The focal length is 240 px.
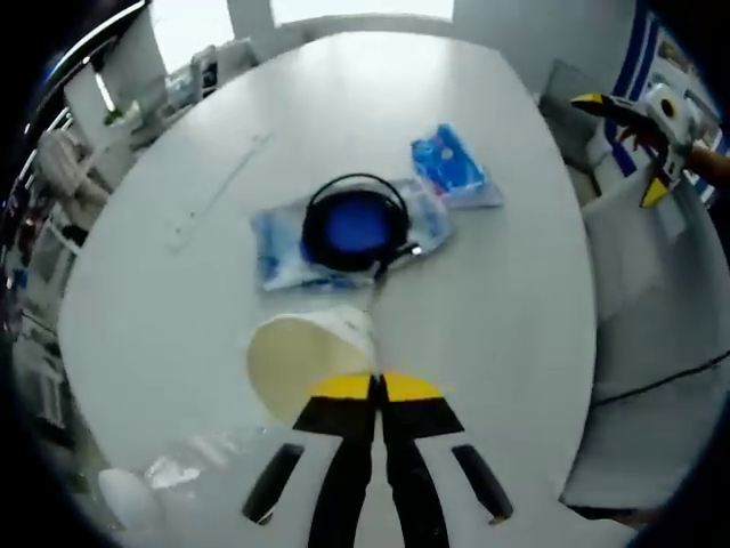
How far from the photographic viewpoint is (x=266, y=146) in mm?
359

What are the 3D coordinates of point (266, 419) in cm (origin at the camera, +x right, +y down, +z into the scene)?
(-10.1, 13.9, 17.9)

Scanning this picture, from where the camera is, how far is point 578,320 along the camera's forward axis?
20.8cm

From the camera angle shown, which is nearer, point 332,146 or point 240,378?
point 240,378

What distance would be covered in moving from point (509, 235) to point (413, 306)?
15.3 cm

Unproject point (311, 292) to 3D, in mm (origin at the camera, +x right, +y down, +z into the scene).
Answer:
(-63, 22, 236)

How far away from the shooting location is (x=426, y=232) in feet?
0.825

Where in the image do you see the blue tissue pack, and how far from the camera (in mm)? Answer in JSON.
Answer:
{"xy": [453, 168], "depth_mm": 273}

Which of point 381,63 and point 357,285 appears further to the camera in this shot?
point 381,63

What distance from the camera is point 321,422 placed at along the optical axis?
0.234 ft

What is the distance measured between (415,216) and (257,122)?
42.8cm

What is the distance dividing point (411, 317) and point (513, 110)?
58.3 cm

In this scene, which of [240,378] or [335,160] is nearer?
[240,378]

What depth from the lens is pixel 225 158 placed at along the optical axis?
1.168ft

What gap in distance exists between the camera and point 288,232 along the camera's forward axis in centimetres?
25.4

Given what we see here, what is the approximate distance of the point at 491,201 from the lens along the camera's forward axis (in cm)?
28.0

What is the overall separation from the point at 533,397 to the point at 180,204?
0.566 meters

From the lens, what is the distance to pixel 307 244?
237 mm
